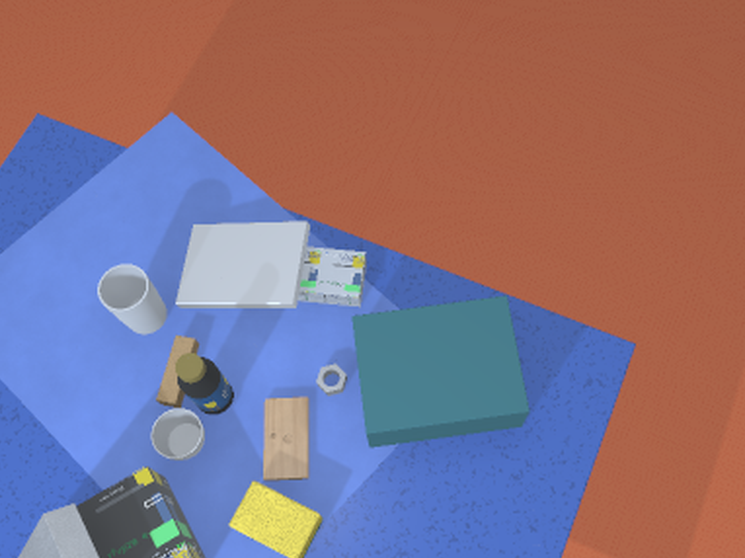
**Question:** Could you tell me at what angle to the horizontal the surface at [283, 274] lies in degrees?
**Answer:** 15°.

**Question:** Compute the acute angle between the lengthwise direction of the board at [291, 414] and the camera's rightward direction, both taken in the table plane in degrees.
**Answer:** 88°.

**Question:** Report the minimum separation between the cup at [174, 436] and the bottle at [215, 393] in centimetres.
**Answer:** 1 cm.

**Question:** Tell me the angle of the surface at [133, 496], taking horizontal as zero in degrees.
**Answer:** 0°.

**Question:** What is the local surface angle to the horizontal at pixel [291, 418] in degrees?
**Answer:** 0°.

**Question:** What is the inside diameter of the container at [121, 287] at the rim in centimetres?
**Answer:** 5 cm.

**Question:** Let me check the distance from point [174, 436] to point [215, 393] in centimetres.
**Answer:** 9 cm.

